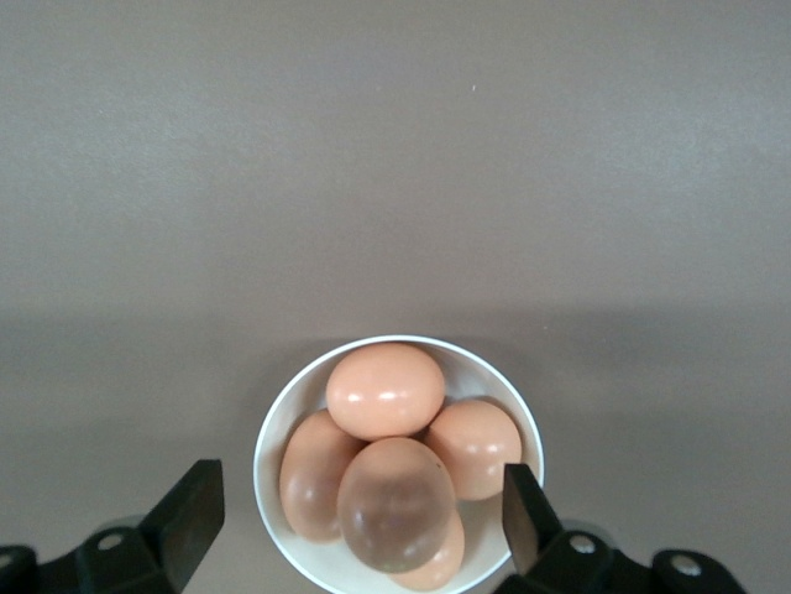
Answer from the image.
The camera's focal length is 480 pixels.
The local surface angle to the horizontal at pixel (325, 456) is 30°.
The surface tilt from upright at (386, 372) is 64°.
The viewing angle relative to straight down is 7°.
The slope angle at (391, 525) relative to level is 18°.
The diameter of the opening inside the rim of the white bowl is 11.5 cm.
